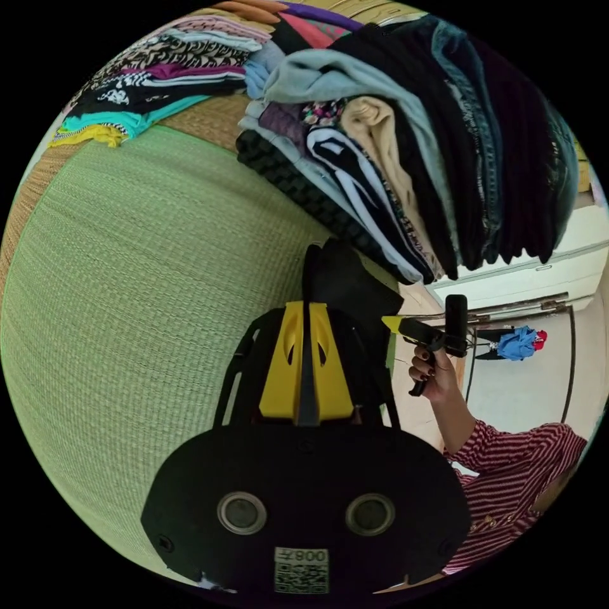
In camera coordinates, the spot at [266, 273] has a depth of 7.3 in.
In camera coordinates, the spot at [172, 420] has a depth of 4.4 in.
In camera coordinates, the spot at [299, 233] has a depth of 8.7 in.
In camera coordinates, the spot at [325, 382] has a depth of 2.9 in.
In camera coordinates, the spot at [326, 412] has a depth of 2.5 in.
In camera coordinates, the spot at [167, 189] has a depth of 5.3 in.
